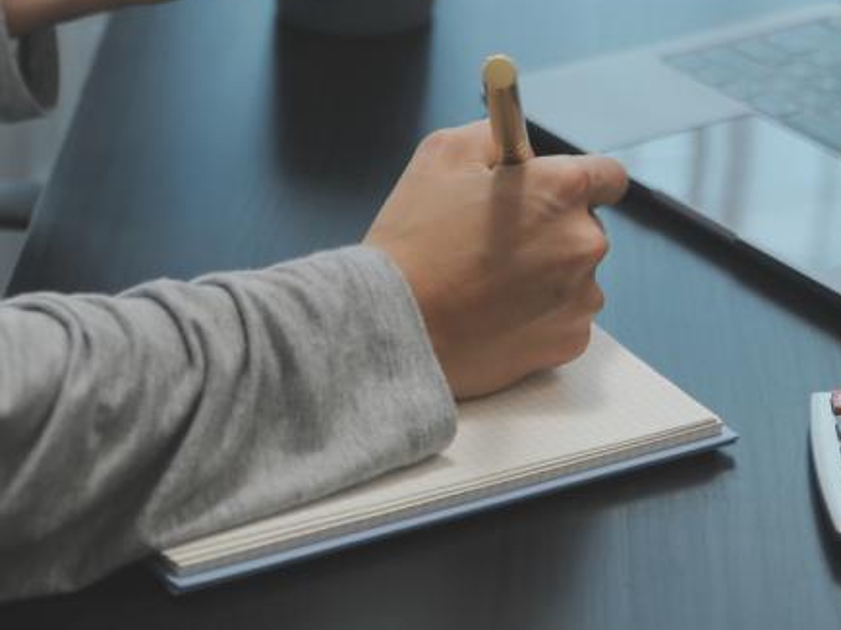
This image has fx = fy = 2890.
* **distance from camera to the laptop trackpad at [783, 194]:** 107.4 centimeters
* **distance from camera to the notebook at [480, 462]:** 90.7 centimeters
* **distance from camera to the point at [528, 26]:** 126.4 centimeters
* **distance from camera to the point at [642, 433]:** 92.1 centimeters
* **distance from camera to the point at [89, 198]:** 108.6 centimeters
* **distance from camera to the point at [515, 242]:** 94.5 centimeters
